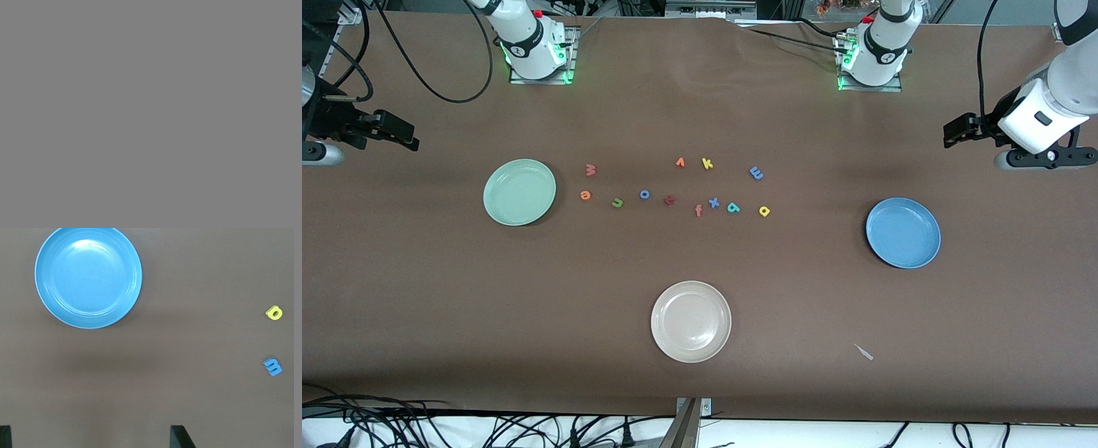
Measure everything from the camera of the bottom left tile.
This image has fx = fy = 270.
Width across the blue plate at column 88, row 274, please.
198 mm.
